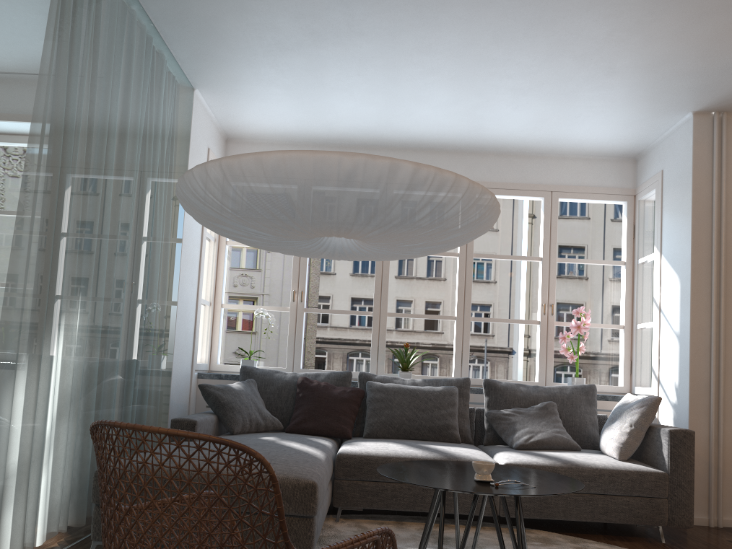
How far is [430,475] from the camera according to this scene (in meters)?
2.54

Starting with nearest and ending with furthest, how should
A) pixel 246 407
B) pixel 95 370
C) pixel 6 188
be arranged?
pixel 6 188 < pixel 95 370 < pixel 246 407

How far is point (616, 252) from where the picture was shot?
2069 inches

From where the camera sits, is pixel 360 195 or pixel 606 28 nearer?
pixel 360 195

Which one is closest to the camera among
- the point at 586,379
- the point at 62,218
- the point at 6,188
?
the point at 6,188

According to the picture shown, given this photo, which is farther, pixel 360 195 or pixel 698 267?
pixel 698 267

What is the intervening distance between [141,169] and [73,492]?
1.76m

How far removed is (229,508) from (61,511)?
6.00 feet

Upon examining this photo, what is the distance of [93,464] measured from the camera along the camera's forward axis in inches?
122

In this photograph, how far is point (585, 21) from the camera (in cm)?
349

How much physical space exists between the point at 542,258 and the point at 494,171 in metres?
0.84

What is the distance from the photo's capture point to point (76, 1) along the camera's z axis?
2843mm

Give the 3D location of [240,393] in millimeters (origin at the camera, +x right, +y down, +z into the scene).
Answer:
(-838, 797, 4224)

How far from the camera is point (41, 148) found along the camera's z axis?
8.44 feet

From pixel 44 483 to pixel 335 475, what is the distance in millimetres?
1552

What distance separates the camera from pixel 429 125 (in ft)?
16.3

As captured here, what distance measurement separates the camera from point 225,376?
4.88 meters

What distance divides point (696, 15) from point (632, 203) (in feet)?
7.19

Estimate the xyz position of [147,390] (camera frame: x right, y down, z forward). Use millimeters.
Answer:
(-1320, 702, 3816)

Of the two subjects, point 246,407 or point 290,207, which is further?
point 246,407

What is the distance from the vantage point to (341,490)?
11.7 feet

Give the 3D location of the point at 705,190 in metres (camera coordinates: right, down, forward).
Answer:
(2.32, -0.57, 4.42)

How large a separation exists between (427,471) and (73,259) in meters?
1.81
